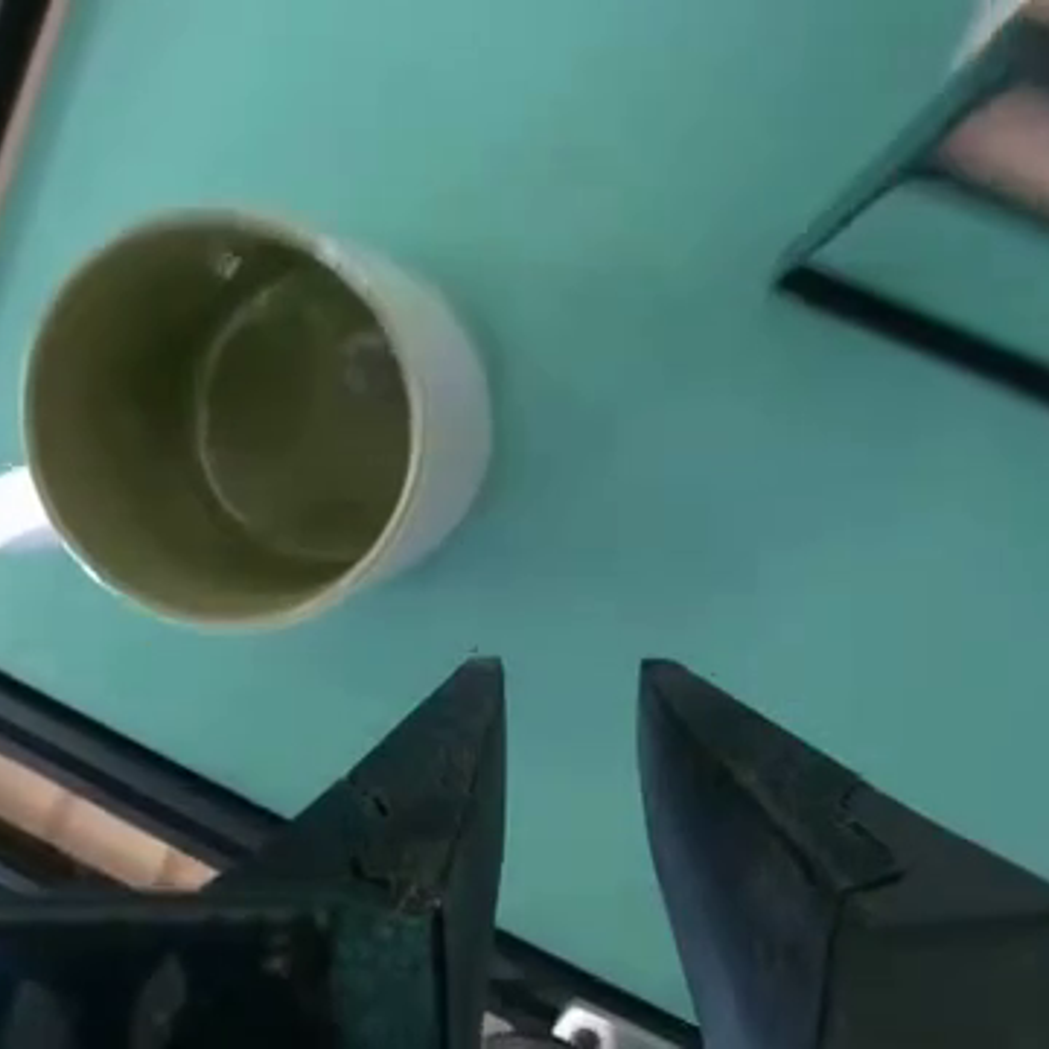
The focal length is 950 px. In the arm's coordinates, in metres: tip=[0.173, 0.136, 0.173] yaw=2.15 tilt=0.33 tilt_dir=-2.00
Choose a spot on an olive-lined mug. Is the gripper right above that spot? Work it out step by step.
Olive-lined mug: pixel (240, 415)
Where the gripper would land: (629, 555)
Error right in the picture ≈ -0.116 m
Error up in the picture ≈ 0.042 m
Picture right, in the arm's axes = (cos(yaw), sin(yaw)) = (cos(2.15), sin(2.15)) = (-0.547, 0.837)
Picture up, in the arm's axes = (-sin(yaw), cos(yaw)) = (-0.837, -0.547)
Move = error right × picture right + error up × picture up = -0.116 × (-0.547, 0.837) + 0.042 × (-0.837, -0.547) = (0.028, -0.120) m
Target = tip + move = (0.173, 0.136) + (0.028, -0.120) = (0.201, 0.016) m
Length of the move = √(0.028² + (-0.120)²) = 0.123 m
Lined up (within 0.02 m)? 0.123 ≥ 0.02, so no
